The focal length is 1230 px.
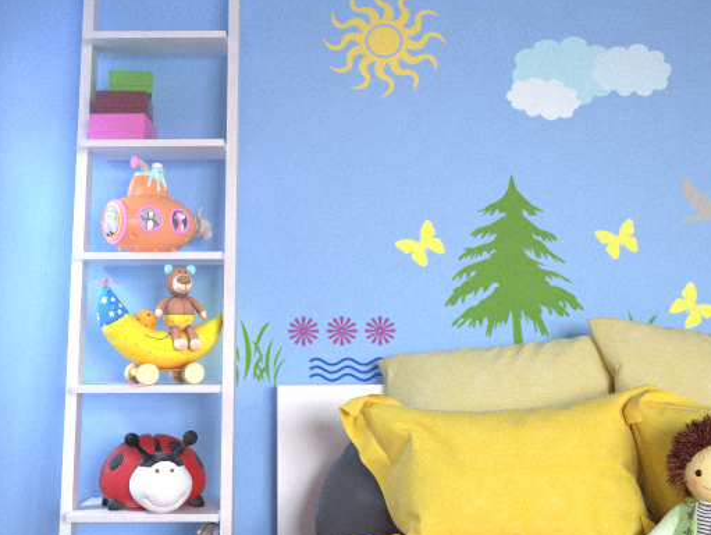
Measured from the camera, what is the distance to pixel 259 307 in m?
3.12

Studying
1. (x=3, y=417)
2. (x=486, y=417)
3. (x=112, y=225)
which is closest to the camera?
(x=486, y=417)

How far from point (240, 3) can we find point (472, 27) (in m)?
0.60

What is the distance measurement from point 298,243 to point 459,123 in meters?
0.51

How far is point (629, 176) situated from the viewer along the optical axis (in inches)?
124

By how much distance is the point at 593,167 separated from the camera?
10.3 ft

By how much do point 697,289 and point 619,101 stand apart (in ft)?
1.69

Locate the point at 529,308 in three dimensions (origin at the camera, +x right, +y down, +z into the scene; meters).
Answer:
(0.44, 0.10, 3.13)

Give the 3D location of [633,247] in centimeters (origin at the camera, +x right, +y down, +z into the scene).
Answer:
(71, -5, 314)

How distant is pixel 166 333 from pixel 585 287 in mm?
1059

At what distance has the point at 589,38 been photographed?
10.4 ft

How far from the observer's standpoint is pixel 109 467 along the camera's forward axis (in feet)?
9.27

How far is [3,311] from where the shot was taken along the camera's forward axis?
10.2 ft

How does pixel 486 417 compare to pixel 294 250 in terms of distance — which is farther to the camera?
pixel 294 250

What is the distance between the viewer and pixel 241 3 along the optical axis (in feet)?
10.3

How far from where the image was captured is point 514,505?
7.86 ft

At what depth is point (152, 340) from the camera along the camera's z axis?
9.32ft

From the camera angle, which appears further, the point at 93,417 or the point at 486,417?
the point at 93,417

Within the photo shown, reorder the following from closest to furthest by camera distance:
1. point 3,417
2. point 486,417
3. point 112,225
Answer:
point 486,417, point 112,225, point 3,417

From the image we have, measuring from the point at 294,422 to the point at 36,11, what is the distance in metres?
1.24

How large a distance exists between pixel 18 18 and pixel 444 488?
1.66 m

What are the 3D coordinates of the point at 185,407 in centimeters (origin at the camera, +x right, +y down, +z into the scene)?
(-43, 35, 310)
